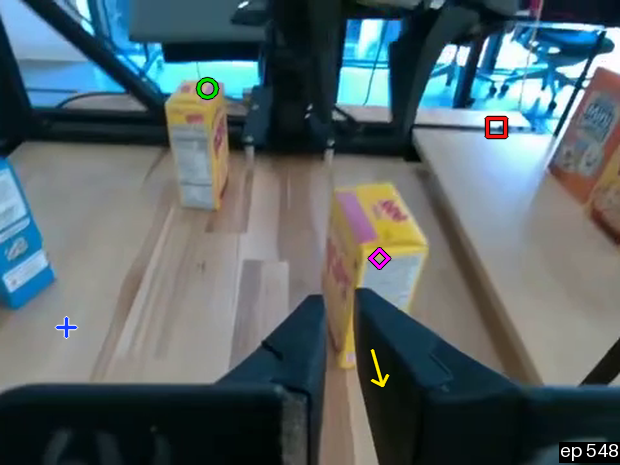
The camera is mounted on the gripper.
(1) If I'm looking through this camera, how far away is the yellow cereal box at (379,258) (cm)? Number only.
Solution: 24.5
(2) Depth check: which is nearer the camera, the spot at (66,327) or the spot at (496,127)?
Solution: spot at (66,327)
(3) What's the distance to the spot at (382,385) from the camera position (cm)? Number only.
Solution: 7.9
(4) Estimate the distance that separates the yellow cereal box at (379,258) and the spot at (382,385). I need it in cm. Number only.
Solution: 16.8
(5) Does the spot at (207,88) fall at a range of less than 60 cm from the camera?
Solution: Yes
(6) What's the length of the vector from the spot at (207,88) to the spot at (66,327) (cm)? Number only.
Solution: 25.8
